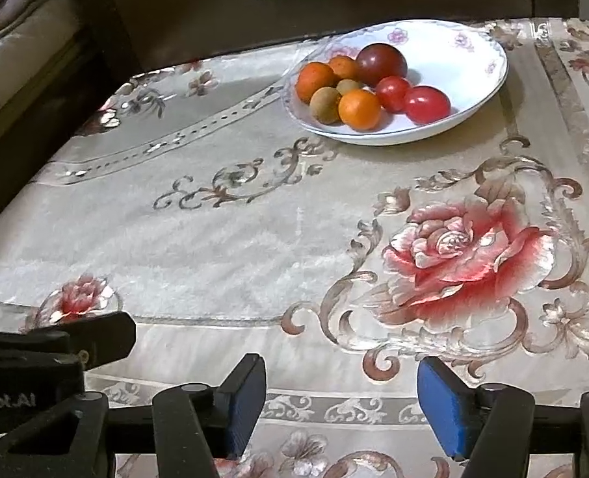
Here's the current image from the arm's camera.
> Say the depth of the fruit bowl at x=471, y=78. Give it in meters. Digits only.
0.361
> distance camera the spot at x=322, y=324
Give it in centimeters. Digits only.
26.7
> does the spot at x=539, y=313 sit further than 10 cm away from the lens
Yes.
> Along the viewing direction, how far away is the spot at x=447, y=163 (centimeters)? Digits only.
32.2
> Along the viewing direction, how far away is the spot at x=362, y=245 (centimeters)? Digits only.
29.7
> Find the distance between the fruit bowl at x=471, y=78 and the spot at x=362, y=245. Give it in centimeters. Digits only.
18.2
